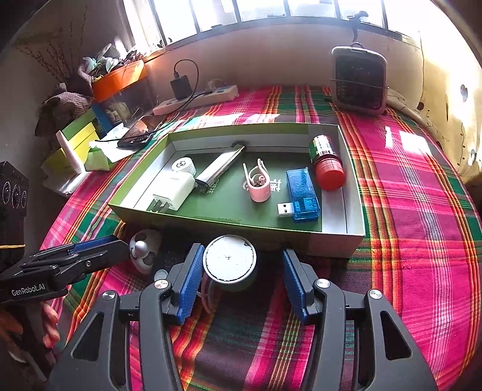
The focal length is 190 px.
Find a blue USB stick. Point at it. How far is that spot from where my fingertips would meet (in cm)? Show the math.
Where the fingertips would meet: at (241, 252), depth ≈ 12.9 cm
Blue USB stick: at (303, 195), depth ≈ 15.5 cm
Forward = object depth − fingertip depth = 15.5 − 12.9 = 2.6 cm
Right of the fingertips ≈ 5.4 cm
Down from the fingertips ≈ -4.2 cm
Total distance = √(forward² + right² + down²) = √(2.6² + 5.4² + (-4.2)²) = 7.3 cm
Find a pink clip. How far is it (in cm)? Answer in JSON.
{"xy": [206, 289], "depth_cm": 11.8}
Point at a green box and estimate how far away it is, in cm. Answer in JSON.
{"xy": [301, 241], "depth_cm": 11.6}
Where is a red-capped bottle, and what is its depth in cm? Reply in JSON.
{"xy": [327, 164], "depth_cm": 15.3}
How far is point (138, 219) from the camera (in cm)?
16.6
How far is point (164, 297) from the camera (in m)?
0.07
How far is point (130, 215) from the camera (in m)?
0.17
